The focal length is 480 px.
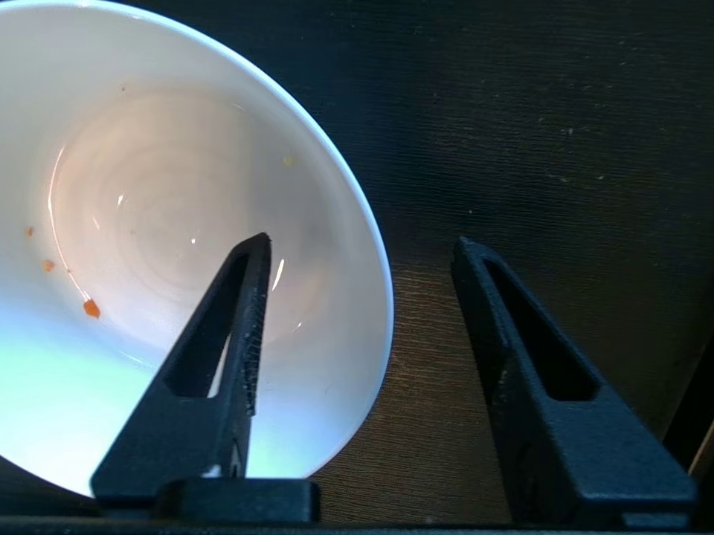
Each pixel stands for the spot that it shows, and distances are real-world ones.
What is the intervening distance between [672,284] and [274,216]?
0.117m

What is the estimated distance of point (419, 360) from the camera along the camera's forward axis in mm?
161

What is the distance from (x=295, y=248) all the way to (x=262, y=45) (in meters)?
0.056

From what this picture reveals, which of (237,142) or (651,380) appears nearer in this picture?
(237,142)

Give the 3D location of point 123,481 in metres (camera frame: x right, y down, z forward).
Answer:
(-0.030, 0.028, 0.059)

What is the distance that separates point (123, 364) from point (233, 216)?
0.054 metres

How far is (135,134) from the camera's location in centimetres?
11.9

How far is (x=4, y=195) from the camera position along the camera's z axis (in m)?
0.110

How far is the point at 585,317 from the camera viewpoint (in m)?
0.151

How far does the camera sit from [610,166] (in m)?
0.133

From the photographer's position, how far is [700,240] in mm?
139

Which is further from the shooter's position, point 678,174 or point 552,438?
point 678,174

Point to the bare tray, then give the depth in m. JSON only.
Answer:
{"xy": [555, 149], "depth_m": 0.132}

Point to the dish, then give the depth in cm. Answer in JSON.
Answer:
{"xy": [109, 224], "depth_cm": 12.8}

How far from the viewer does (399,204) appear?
14.1 cm

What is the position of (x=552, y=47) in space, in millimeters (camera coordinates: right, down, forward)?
(48, -55, 122)

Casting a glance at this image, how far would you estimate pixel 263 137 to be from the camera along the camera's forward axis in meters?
0.132

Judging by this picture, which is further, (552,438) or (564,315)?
(564,315)
